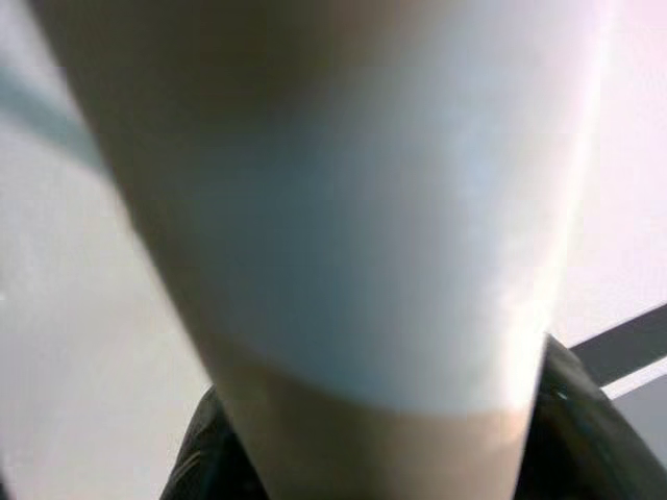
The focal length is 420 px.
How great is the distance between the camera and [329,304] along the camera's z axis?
0.082 m

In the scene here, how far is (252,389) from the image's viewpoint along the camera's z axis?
0.071m

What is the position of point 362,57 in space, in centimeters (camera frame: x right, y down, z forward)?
(0.6, -4.0, 9.0)

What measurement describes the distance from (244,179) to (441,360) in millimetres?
55

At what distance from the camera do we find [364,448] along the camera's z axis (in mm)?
62

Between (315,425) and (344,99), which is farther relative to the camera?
(344,99)

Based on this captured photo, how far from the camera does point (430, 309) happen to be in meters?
0.088

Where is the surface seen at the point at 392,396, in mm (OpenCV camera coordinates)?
(9, 24, 66)

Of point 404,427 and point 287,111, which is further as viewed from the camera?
point 287,111

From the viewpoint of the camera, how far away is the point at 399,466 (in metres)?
0.060

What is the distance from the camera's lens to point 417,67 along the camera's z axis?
0.099m

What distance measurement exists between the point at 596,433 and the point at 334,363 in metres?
0.040

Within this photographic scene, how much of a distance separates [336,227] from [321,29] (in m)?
0.041

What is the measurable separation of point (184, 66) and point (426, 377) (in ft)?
0.269

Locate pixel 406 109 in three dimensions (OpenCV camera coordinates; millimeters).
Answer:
(18, -33, 104)

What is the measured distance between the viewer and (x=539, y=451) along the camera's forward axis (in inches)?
2.41

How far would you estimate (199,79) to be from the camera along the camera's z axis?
9.3 cm

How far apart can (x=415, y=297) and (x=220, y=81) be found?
0.062m

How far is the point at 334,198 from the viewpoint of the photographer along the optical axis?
0.296 ft

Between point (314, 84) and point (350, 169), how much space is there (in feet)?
0.063
